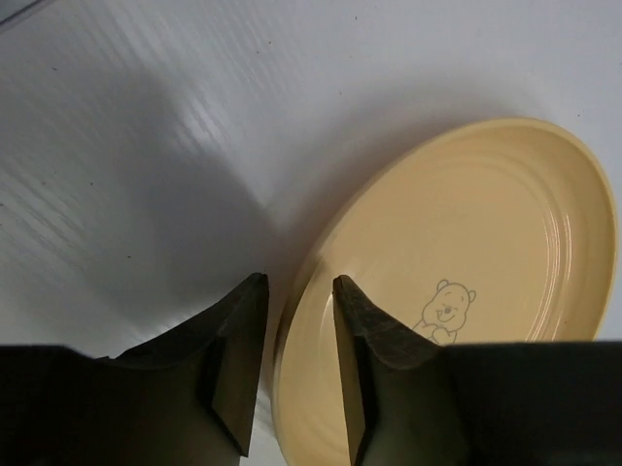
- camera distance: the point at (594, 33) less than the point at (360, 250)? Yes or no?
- no
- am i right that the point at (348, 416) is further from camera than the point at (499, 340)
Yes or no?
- no
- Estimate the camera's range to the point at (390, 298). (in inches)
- about 6.9 inches
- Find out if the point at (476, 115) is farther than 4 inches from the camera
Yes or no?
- yes
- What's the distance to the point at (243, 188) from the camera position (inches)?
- about 5.4 inches
